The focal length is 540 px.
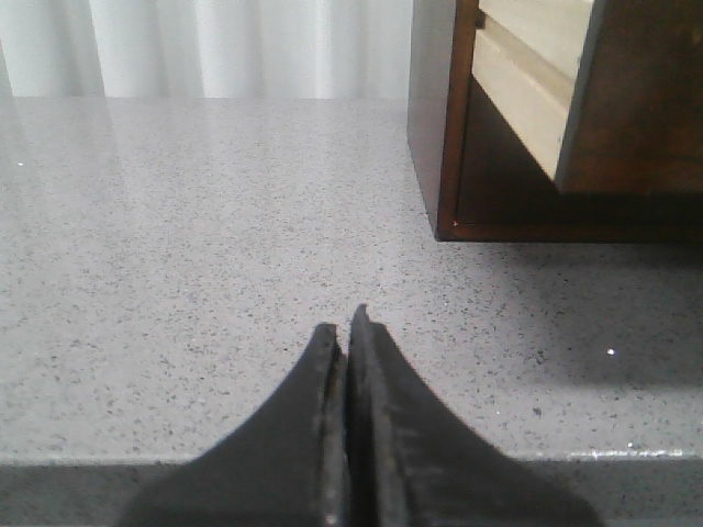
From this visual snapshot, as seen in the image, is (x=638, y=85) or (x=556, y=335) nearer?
(x=638, y=85)

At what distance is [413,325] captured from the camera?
288mm

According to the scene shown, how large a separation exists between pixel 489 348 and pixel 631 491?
8.3 centimetres

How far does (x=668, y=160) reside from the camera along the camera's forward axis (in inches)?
6.91

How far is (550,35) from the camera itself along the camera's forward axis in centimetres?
19.5

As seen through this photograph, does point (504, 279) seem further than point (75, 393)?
Yes

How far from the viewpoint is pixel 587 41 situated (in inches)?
6.48

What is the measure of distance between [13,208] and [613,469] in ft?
1.427

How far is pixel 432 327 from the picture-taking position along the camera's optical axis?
11.26 inches

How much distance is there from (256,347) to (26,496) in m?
0.110

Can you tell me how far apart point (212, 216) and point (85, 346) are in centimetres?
15.7

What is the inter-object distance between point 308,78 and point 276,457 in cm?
71.0

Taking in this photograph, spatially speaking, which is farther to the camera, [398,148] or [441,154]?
[398,148]

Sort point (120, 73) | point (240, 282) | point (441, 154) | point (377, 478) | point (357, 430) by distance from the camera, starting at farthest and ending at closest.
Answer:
point (120, 73)
point (441, 154)
point (240, 282)
point (357, 430)
point (377, 478)

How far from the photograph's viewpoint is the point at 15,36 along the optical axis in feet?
2.291

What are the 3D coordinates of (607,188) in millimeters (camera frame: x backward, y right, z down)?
(-181, 85, -17)

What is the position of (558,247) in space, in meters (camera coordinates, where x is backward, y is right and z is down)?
(-0.367, 0.140, 0.006)

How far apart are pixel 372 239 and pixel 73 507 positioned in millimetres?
230

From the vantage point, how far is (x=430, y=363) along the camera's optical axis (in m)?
0.260

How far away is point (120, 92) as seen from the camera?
73.8 centimetres

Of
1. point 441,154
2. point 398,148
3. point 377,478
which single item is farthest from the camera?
point 398,148

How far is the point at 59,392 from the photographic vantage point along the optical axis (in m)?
0.242

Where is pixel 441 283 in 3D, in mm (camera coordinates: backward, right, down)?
(-326, 54, 27)
